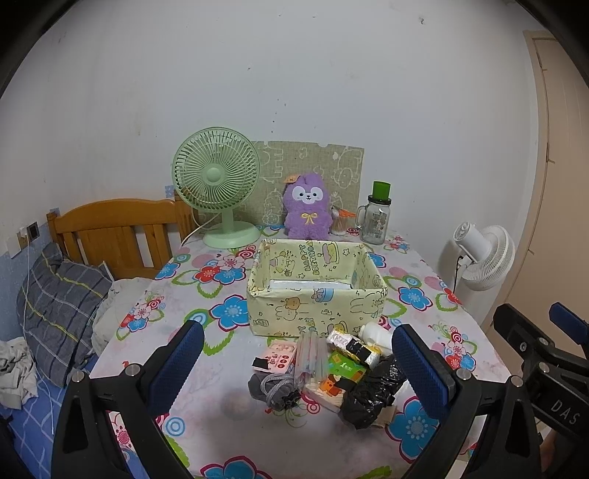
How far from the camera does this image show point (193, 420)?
0.669ft

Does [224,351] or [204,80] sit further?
[204,80]

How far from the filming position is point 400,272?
53.3 centimetres

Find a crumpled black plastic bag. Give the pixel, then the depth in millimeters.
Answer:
[372,394], 211 millimeters

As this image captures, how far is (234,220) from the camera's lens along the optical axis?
775 mm

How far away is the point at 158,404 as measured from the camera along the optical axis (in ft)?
0.189

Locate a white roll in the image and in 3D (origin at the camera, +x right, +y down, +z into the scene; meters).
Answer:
[377, 335], at (0.107, 0.104, 0.276)

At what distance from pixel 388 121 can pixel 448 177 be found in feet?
1.113

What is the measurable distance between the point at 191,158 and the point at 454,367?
0.678 meters

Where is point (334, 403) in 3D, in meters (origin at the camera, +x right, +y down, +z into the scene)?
(0.044, 0.172, 0.224)

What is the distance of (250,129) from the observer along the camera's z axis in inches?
24.85

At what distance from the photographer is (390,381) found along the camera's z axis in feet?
0.713

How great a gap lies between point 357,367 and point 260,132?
688 mm

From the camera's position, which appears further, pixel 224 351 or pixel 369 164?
pixel 369 164

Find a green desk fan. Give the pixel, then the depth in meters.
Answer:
[217,184], 0.488 meters

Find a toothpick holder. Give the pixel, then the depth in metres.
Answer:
(340, 220), 0.701 metres

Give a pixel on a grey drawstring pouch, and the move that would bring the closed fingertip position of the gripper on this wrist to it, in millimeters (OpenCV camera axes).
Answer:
[274,388], offset (-25, 115, 98)

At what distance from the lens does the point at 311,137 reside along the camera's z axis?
65.7 centimetres

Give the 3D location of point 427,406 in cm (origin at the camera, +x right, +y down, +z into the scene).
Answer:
(5.2, 5.9, 6.5)

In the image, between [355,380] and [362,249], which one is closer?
[355,380]

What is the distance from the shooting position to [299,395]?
0.233 m

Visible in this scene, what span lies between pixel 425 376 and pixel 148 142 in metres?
0.912

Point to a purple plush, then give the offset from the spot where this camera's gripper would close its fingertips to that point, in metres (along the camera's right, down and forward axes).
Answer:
(306,206), offset (0.029, -0.184, 0.514)
